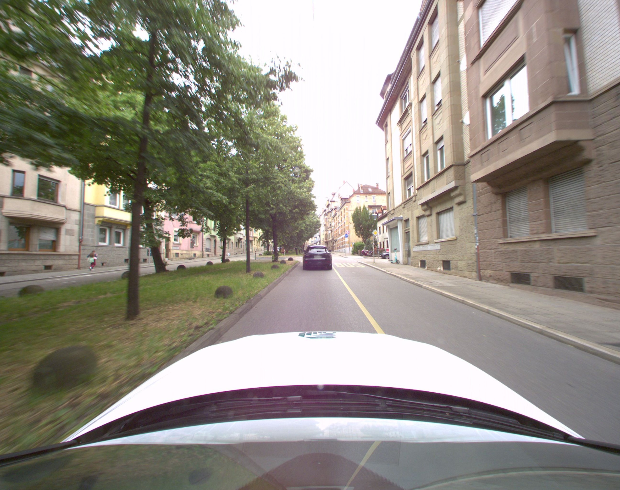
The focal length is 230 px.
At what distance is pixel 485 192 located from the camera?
29.7 ft

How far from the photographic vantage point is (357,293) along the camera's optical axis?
24.0 feet

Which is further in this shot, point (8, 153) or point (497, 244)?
point (497, 244)

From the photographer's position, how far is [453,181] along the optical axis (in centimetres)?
1028

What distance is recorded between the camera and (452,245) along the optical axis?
37.2 ft

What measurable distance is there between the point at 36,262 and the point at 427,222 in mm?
25061

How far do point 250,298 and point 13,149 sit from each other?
15.4 ft

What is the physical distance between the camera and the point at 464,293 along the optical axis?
6.91 metres

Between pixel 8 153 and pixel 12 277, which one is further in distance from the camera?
pixel 12 277

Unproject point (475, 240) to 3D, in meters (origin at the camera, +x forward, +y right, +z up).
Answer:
(9.71, 6.74, 0.13)

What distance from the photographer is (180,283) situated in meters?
8.14

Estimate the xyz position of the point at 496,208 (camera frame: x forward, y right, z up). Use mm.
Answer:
(8495, 6671, 1263)

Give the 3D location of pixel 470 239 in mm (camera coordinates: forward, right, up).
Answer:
(9972, 6711, 164)

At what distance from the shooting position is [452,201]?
11.3 m

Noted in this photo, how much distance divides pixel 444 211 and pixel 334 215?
57462 mm

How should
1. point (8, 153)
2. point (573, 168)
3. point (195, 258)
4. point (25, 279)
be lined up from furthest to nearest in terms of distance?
point (195, 258) → point (25, 279) → point (573, 168) → point (8, 153)

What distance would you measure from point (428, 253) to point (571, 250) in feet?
26.1

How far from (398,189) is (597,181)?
1373cm

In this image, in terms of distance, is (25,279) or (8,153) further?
(25,279)

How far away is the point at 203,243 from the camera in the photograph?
37031 mm

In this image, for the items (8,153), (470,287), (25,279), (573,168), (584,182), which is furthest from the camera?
(25,279)

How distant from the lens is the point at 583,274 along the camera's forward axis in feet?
18.8

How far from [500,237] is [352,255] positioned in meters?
34.5
